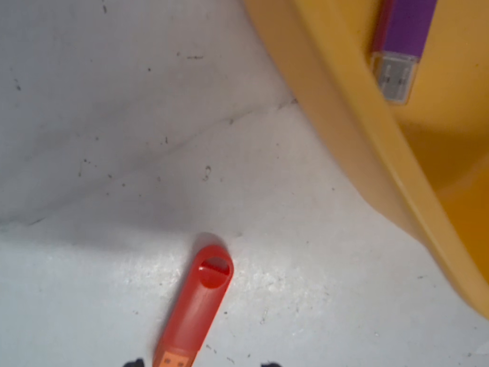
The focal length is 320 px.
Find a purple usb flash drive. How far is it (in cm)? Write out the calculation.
Pixel: (408, 4)
Edge pixels: (380, 6), (431, 20)
Size in pixels = sqrt((431 - 380)**2 + (20 - 6)**2) = 53 px
Real size ~ 1.7 cm
Distance = focal length * real size / size in pixels = 320 * 1.7 / 53 = 10.3 cm
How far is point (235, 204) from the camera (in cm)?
13.1
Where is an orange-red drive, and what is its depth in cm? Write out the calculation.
Pixel: (194, 309)
Edge pixels: (174, 304), (213, 320)
Size in pixels = sqrt((213 - 174)**2 + (320 - 304)**2) = 42 px
Real size ~ 1.8 cm
Distance = focal length * real size / size in pixels = 320 * 1.8 / 42 = 13.7 cm
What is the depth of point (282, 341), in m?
0.15
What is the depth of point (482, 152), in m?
0.13
